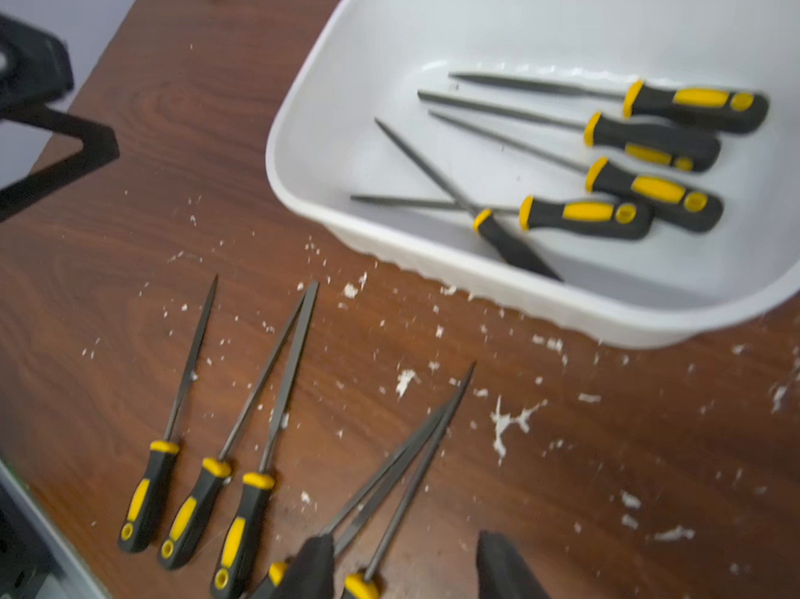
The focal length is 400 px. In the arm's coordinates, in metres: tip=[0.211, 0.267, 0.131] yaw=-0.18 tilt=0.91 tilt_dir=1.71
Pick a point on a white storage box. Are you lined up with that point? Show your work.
White storage box: at (799, 34)
Going straight down, the gripper lands at: (476, 534)
Error right in the picture ≈ 0.150 m
Error up in the picture ≈ 0.174 m
Picture right, in the arm's axes = (cos(yaw), sin(yaw)) = (cos(-0.18), sin(-0.18)) = (0.984, -0.179)
Picture up, in the arm's axes = (-sin(yaw), cos(yaw)) = (0.179, 0.984)
Move = error right * picture right + error up * picture up = 0.150 * (0.984, -0.179) + 0.174 * (0.179, 0.984) = (0.179, 0.144) m
New position = tip + move = (0.211, 0.267) + (0.179, 0.144) = (0.390, 0.411) m
Length of the move = sqrt(0.179^2 + 0.144^2) = 0.230 m
Lined up (within 0.02 m)? 0.230 >= 0.02, so no
